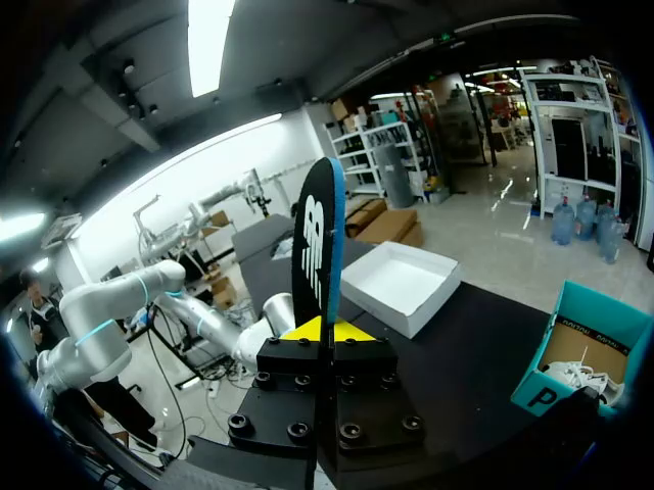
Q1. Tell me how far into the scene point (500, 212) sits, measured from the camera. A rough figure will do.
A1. Roughly 224 cm from the viewpoint.

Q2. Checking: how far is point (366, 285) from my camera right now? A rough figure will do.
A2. I'd say 87 cm.

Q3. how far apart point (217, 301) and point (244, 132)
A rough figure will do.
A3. The distance is about 375 cm.

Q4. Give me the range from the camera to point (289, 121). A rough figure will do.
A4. Estimated at 460 cm.

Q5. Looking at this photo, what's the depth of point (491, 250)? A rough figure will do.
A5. Roughly 177 cm.

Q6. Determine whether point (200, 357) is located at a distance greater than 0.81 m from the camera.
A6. Yes

